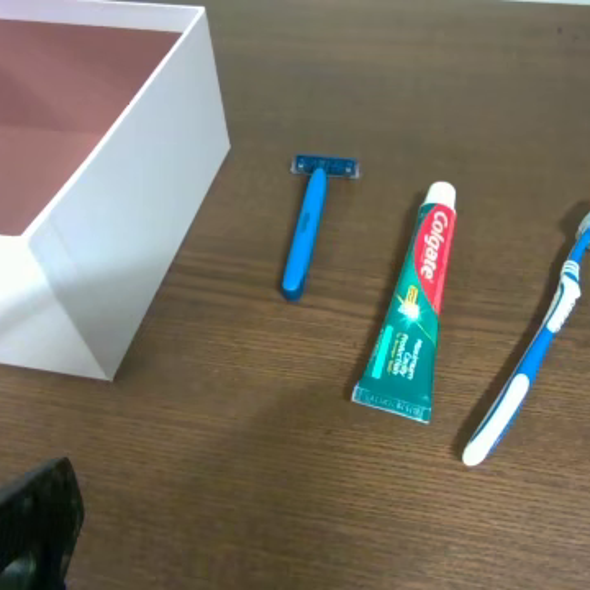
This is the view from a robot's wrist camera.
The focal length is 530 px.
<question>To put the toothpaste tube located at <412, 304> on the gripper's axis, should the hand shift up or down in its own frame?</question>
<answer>down</answer>
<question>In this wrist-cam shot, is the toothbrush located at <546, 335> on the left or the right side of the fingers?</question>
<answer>right</answer>
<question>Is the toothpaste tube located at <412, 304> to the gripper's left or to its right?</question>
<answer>right</answer>
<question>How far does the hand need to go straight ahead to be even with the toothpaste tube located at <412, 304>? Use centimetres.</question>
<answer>15.7</answer>
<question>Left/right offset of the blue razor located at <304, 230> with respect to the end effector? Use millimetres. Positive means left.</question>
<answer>+18</answer>
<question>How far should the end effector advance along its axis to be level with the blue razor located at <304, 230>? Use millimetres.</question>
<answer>209</answer>
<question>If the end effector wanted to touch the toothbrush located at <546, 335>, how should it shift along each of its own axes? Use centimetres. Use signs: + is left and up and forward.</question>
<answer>-9.9, -5.1, +14.9</answer>
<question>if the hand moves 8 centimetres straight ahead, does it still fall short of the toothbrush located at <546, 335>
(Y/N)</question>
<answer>Y</answer>
